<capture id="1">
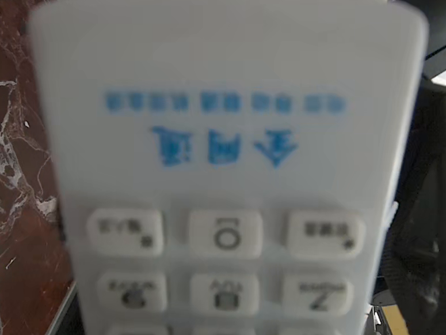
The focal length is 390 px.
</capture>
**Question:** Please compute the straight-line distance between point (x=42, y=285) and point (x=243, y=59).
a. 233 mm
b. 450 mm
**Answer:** b

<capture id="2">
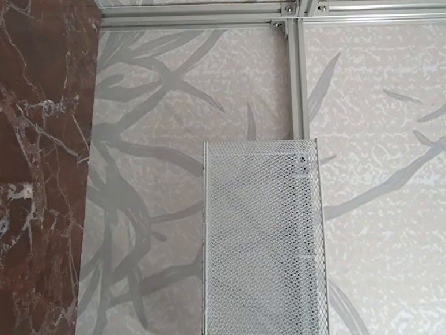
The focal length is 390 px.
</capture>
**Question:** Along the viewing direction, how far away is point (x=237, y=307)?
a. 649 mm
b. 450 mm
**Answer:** a

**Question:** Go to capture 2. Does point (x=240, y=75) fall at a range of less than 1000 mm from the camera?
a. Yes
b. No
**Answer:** a

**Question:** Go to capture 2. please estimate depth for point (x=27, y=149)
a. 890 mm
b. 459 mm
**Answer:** b

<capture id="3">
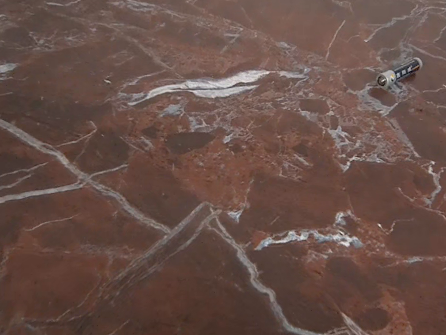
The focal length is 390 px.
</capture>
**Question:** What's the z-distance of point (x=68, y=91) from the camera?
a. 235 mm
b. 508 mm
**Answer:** a

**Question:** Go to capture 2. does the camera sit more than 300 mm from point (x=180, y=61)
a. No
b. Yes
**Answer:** b

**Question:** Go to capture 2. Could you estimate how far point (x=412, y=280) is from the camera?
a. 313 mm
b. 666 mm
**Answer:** b

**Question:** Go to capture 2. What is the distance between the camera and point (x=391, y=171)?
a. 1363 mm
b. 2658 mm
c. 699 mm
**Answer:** c

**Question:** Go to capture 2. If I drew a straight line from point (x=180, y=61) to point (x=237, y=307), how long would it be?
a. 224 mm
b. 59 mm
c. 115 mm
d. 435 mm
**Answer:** d

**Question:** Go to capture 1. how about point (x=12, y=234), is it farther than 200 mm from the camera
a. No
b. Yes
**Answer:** b

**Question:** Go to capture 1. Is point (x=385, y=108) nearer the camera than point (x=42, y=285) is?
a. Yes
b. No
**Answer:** a

